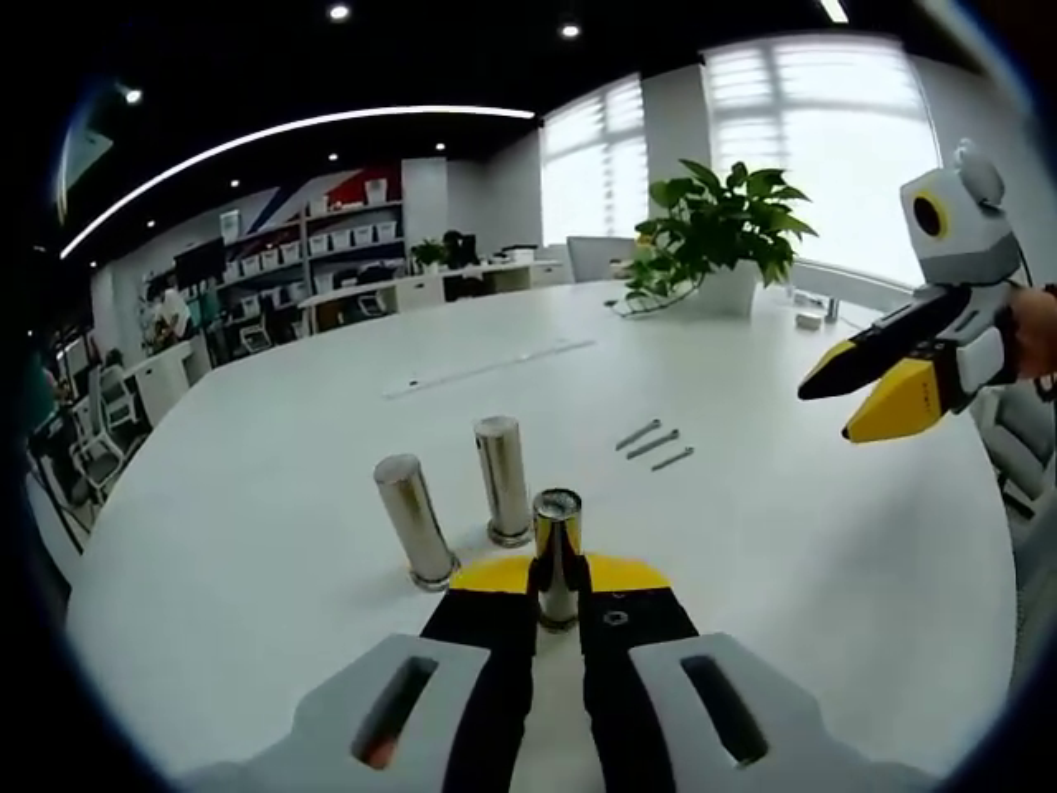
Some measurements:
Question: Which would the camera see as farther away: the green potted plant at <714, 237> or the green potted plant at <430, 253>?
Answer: green potted plant at <430, 253>

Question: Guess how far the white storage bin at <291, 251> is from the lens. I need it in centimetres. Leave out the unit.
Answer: 358.3

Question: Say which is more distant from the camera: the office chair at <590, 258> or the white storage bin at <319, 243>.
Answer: white storage bin

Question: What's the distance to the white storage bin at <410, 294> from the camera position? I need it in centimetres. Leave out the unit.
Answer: 261.3

